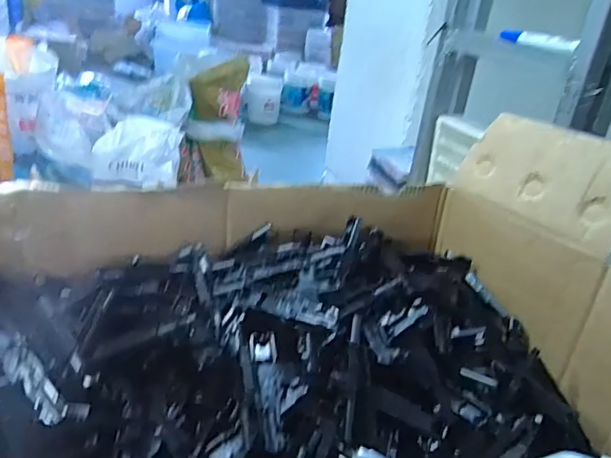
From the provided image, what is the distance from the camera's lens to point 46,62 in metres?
2.32

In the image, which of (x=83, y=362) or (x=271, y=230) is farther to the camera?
(x=271, y=230)

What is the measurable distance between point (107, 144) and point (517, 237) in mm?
1592

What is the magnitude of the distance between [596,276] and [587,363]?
97mm

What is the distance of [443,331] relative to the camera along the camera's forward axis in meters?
0.56

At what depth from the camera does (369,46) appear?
1.63 metres

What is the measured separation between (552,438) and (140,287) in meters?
0.47

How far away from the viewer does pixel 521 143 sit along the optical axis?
0.64 metres

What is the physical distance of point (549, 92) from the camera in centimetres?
78.8

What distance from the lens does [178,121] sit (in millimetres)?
2213

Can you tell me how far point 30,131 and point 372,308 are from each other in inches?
84.43

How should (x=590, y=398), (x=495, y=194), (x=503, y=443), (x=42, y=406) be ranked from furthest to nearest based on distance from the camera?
1. (x=495, y=194)
2. (x=590, y=398)
3. (x=503, y=443)
4. (x=42, y=406)

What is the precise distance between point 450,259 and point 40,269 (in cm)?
49.9

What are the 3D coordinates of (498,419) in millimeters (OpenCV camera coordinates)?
(199, 196, 534)

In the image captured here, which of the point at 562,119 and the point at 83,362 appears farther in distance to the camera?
the point at 562,119

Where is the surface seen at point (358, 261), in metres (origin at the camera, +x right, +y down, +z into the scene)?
(0.063, 0.039, 0.613)

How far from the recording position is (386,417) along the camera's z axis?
1.680 feet

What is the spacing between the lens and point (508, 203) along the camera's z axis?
640mm

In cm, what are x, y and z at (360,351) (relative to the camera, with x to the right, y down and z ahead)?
(5.5, 12.2, 51.4)

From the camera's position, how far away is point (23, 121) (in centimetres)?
222.5

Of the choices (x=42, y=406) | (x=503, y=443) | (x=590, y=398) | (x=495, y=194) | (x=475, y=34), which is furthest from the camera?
(x=475, y=34)

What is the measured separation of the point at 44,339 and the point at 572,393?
0.57 metres
